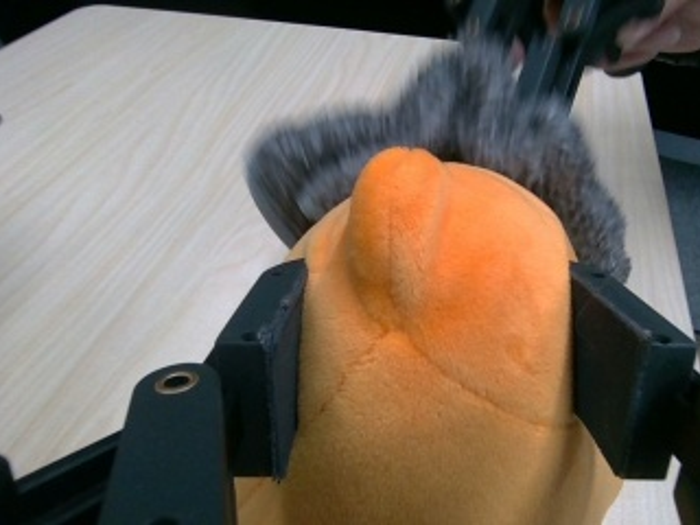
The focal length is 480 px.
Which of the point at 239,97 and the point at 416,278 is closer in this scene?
the point at 416,278

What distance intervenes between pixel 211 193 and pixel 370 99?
15.8 centimetres

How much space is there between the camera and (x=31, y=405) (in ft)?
0.737

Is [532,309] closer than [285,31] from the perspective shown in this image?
Yes

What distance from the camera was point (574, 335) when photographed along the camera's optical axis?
0.282ft

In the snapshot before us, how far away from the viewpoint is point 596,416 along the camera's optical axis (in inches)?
3.07

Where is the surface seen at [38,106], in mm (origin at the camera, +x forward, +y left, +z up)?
(411, 255, 129)

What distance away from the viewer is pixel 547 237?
0.090 metres

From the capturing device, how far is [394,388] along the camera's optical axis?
0.080 metres

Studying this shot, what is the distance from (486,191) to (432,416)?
0.044 m

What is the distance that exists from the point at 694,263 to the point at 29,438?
132.4 centimetres

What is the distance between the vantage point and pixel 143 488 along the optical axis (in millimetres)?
51

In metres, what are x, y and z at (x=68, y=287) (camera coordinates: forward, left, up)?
(0.271, 0.152, -0.014)

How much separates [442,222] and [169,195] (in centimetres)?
27.1

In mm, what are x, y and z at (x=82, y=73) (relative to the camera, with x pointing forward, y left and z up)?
(446, 240, 171)

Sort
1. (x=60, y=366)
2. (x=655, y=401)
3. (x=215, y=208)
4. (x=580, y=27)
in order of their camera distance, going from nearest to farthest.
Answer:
(x=655, y=401) < (x=580, y=27) < (x=60, y=366) < (x=215, y=208)

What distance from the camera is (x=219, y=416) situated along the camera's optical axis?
62 mm

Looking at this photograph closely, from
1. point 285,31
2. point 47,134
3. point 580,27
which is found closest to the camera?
point 580,27

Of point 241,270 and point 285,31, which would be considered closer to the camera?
point 241,270

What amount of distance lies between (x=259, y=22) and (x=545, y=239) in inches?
19.81

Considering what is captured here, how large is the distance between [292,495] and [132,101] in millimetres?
404

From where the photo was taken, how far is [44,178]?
1.119 ft

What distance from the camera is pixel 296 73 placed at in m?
0.429
